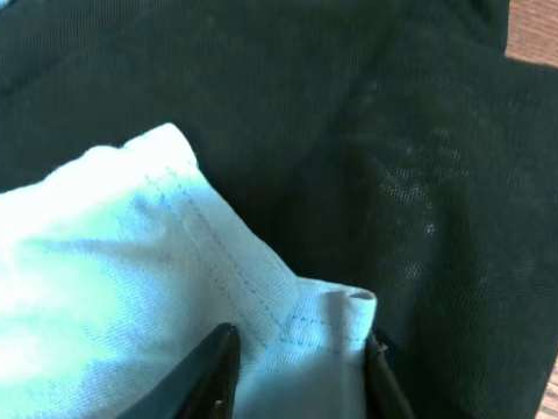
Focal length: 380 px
Q1. Pixel (x=136, y=156) is less than 25cm from camera, true? Write 1 for yes and 0 for no.
A1. 1

Q2. Give me the depth of pixel (x=266, y=289).
A2. Around 10.1cm

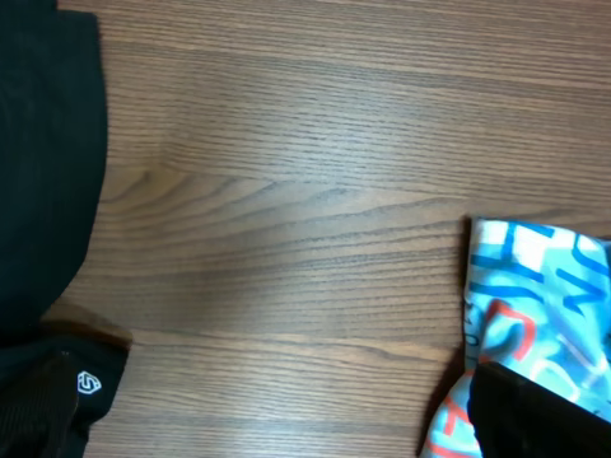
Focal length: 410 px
Q3. Pixel (x=555, y=246) is less than 50cm from camera, true? Write 1 for yes and 0 for no.
A3. 1

Q4. Give me the depth of pixel (x=236, y=347).
A4. Around 32.4cm

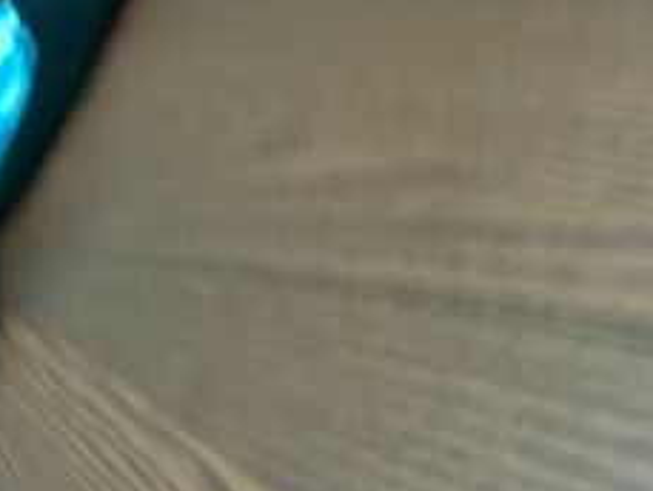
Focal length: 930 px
Q5. Pixel (x=55, y=355) is less than 60cm from camera, true? Write 1 for yes and 0 for no.
A5. 1

Q6. Give me the depth of pixel (x=500, y=443).
A6. Around 25.3cm

